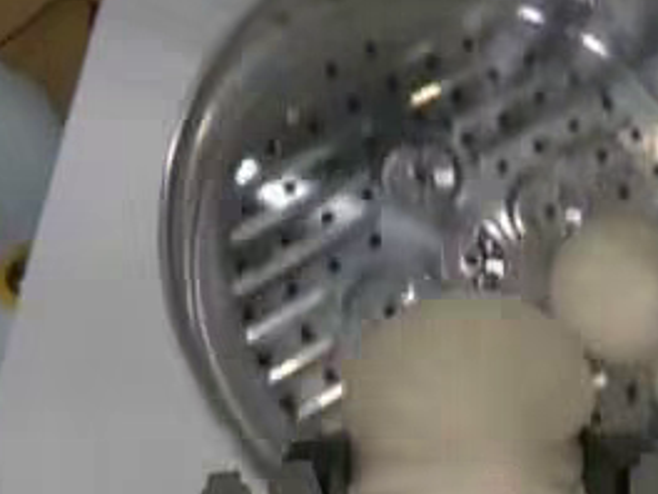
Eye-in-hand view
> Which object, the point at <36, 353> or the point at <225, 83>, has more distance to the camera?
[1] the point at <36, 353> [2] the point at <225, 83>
1
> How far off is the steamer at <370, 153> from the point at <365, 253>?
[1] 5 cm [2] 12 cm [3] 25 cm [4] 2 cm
1
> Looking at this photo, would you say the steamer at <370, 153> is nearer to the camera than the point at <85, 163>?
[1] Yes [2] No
1
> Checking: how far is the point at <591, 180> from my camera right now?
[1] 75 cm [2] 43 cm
2
